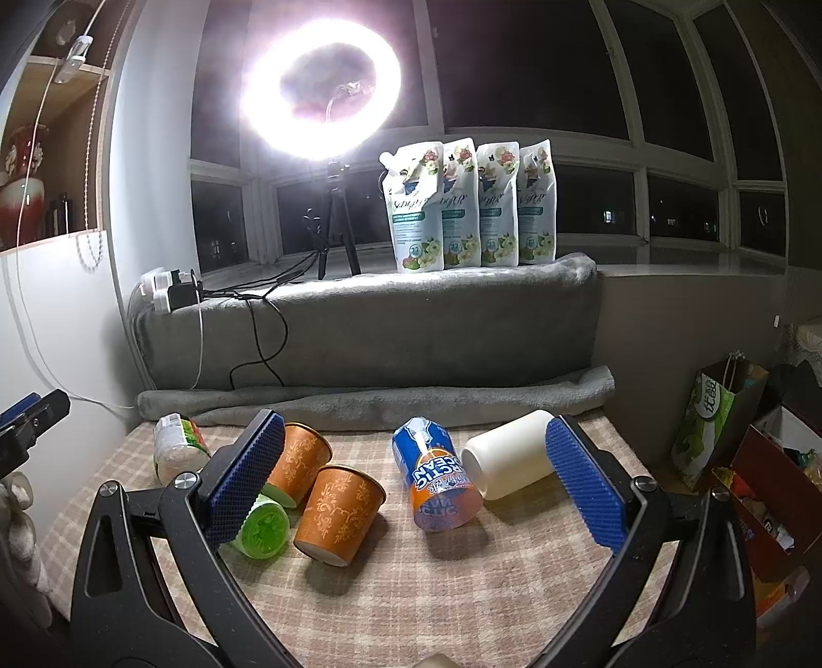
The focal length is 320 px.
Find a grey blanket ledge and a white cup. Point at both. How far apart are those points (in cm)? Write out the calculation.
Grey blanket ledge: at (332, 409), depth ~ 42.6 cm
White cup: at (506, 458), depth ~ 27.1 cm
Offset across the image ~ 20.1 cm
Depth offset = 42.6 - 27.1 = 15.5 cm
Distance = sqrt(offset across the image**2 + depth offset**2) = sqrt(20.1**2 + 15.5**2) = 25.4 cm
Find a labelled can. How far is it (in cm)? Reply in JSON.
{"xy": [443, 495], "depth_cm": 24.1}
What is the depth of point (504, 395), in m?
0.398
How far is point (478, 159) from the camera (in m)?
0.480
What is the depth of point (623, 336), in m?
0.423
